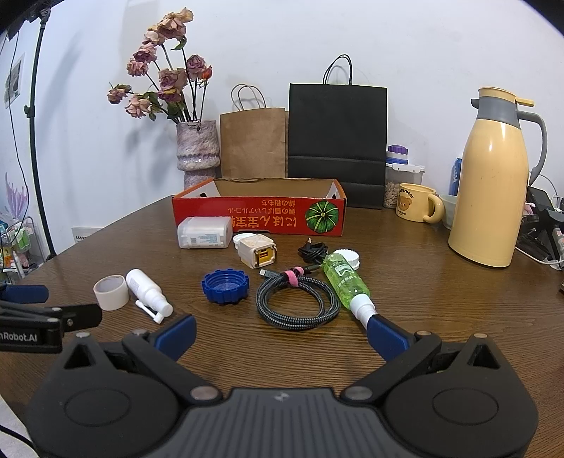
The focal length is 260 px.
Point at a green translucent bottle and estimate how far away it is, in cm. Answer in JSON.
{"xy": [351, 290], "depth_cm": 26.4}
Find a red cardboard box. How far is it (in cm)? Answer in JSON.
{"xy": [277, 205], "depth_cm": 45.4}
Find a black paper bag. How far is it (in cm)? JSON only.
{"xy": [337, 124], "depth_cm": 59.0}
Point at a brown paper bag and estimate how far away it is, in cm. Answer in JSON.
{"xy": [253, 135], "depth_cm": 68.7}
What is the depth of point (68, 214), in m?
1.056
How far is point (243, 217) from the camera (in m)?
0.470
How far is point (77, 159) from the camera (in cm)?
90.5
